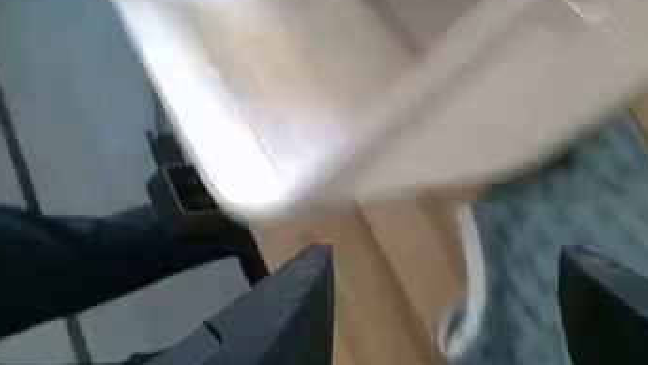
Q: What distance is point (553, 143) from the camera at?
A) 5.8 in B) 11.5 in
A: B) 11.5 in
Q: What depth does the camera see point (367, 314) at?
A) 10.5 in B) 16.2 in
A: B) 16.2 in
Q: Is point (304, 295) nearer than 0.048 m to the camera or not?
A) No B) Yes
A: A) No
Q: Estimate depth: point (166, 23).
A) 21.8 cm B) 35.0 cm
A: A) 21.8 cm
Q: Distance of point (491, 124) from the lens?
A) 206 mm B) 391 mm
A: A) 206 mm
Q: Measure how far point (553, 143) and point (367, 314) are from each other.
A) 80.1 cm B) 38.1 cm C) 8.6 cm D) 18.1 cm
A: D) 18.1 cm
